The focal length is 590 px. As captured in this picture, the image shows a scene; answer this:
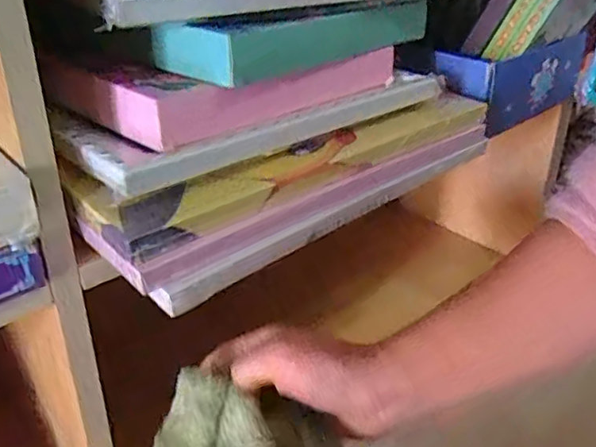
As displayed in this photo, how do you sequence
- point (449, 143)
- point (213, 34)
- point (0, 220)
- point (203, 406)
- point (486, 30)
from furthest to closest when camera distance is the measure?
point (486, 30)
point (449, 143)
point (203, 406)
point (213, 34)
point (0, 220)

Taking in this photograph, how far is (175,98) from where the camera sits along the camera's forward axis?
0.982 feet

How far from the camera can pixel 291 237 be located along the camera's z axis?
34.0 centimetres

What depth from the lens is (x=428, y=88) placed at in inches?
16.54

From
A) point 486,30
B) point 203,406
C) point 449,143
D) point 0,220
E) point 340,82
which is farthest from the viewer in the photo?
point 486,30

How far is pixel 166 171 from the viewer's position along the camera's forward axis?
29.5 cm

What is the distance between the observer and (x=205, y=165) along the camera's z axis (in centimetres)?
30.9

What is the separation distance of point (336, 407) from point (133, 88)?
0.680 feet

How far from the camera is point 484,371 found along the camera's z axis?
34.5 centimetres

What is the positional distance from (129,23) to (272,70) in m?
0.082

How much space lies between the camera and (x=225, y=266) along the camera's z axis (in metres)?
0.313

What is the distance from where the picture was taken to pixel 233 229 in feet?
1.031

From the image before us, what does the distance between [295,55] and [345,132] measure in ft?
0.217

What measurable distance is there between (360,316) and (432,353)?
38.2 cm

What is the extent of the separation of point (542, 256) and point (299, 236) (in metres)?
0.151

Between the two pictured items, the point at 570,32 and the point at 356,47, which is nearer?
the point at 356,47

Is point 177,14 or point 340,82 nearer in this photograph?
point 177,14

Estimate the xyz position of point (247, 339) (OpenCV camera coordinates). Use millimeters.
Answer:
(-31, 71, 371)

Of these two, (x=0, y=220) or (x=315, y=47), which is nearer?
(x=0, y=220)

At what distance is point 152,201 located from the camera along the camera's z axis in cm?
29.6

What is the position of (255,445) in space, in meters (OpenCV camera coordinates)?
(-0.021, 0.112, 0.308)

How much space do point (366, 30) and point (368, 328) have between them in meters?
0.428

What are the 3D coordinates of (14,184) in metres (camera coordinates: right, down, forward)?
(-0.134, -0.019, 0.282)
